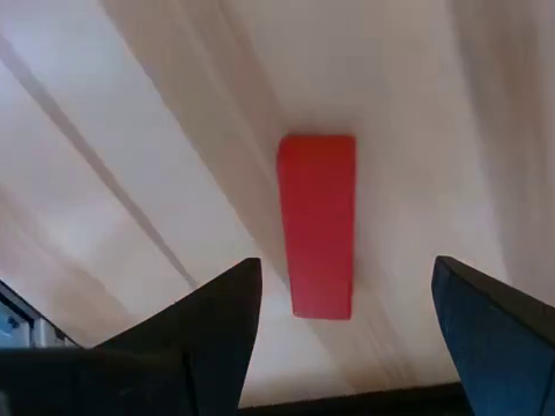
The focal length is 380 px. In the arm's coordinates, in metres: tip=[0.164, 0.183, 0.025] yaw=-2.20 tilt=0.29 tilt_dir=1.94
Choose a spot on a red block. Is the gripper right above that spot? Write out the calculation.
Red block: pixel (315, 156)
Where the gripper would land: (355, 226)
Error right in the image ≈ -0.014 m
Error up in the image ≈ 0.026 m
Image right, in the arm's axes = (cos(yaw), sin(yaw)) = (cos(-2.20), sin(-2.20)) = (-0.589, -0.808)
Image up, in the arm's axes = (-sin(yaw), cos(yaw)) = (0.808, -0.589)
Move = error right × image right + error up × image up = -0.014 × (-0.589, -0.808) + 0.026 × (0.808, -0.589) = (0.029, -0.004) m
New position = tip + move = (0.164, 0.183) + (0.029, -0.004) = (0.193, 0.179) m
Distance to move = √(0.029² + (-0.004)²) = 0.029 m
Lined up (within 0.02 m)? 0.029 ≥ 0.02, so no
